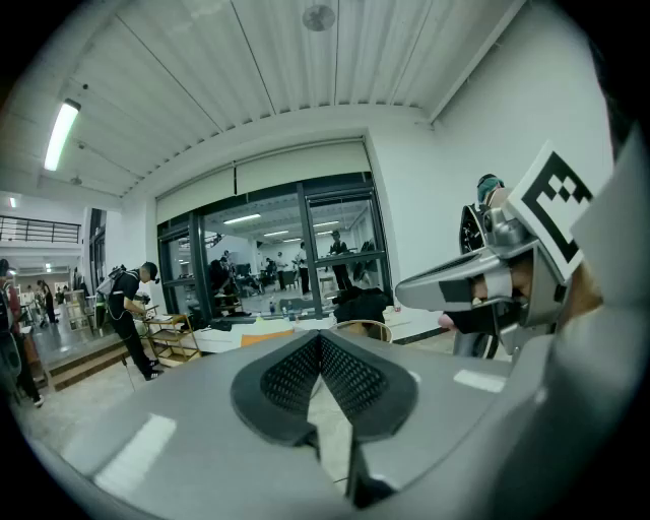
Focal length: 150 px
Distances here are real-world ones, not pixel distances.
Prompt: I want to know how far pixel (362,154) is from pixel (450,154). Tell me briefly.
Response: I'd say 1.16 m.

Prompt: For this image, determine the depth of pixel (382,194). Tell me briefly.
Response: I'd say 1.58 m.

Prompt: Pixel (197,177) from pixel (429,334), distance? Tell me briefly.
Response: Best guess: 3.73 m.

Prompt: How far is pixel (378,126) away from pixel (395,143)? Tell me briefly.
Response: About 0.31 m apart.

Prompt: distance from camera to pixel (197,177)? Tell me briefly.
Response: 1.72 m from the camera.

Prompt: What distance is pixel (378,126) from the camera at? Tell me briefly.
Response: 1.45 m, roughly.

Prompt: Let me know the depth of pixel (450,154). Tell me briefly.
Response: It's 1.38 m away.

